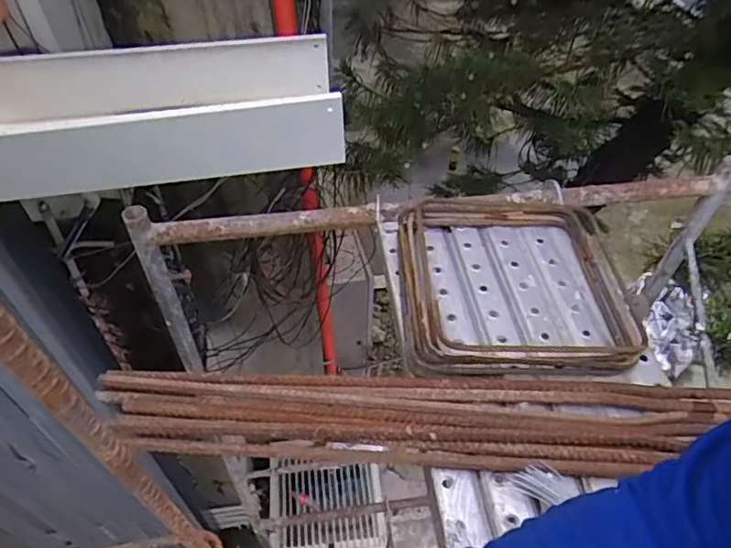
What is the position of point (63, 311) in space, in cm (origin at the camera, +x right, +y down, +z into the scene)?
(-91.9, 11.3, 162.7)

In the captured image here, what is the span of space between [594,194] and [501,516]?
2.299 feet

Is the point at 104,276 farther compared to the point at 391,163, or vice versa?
the point at 391,163

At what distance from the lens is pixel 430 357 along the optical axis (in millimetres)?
759

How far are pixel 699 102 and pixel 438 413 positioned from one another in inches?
51.27

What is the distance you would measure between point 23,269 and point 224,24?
0.91 m

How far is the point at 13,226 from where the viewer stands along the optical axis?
1.39 m

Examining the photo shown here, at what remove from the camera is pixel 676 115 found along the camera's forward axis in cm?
148.6

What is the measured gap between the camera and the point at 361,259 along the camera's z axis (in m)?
2.69

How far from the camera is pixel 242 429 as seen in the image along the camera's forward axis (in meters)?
0.70

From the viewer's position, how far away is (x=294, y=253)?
90.95 inches

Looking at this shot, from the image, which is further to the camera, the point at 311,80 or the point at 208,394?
the point at 311,80

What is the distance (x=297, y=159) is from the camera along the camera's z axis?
3.566ft

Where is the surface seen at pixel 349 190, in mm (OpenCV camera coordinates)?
(-74, -387, 2471)

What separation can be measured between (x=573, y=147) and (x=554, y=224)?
6.264 ft

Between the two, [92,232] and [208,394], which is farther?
[92,232]

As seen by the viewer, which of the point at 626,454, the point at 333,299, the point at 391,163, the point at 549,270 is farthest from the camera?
the point at 333,299

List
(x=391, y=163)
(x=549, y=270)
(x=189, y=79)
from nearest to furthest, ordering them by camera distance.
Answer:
1. (x=549, y=270)
2. (x=189, y=79)
3. (x=391, y=163)

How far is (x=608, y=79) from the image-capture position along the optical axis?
82.88 inches

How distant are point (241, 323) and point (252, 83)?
1.48m

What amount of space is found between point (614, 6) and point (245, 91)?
1659 millimetres

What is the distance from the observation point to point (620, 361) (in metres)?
0.78

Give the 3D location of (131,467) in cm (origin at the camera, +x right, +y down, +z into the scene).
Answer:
(-15.3, 12.7, 35.0)
